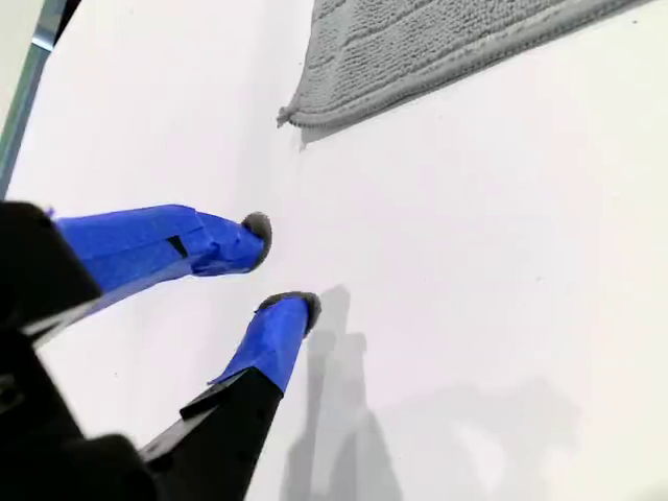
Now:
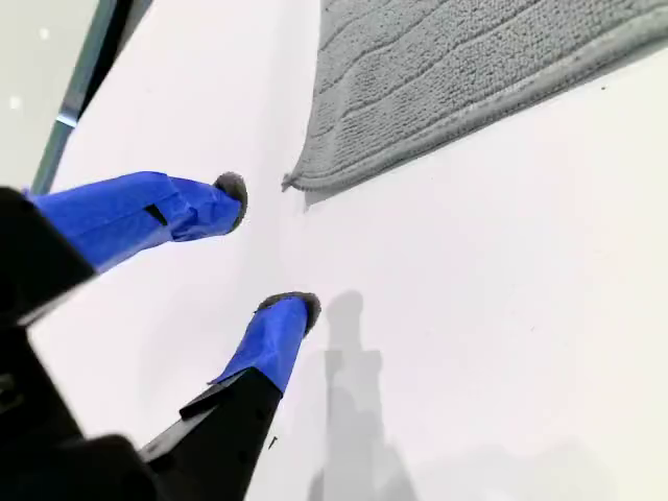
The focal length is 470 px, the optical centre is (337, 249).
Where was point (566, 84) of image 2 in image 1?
[594, 15]
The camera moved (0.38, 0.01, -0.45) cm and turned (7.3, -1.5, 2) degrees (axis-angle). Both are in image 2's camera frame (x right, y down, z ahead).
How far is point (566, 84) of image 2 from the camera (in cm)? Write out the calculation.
Same point in image 1: (594, 15)
Lens distortion: small
Corrected for the turn = (594, 15) rotated by (-7.3, 1.5, -2) degrees = (589, 74)
Parallax in x = 589 − 566 = 23 px
Pixels from centre = 589 − 337 = 252 px
Depth = (focal length × move right − pixels from centre × move ahead) / parallax = (470 × 0.38 − 252 × (-0.45)) / 23 = (178.6 − (-113.4)) / 23 = 292 / 23 = 12.7 cm
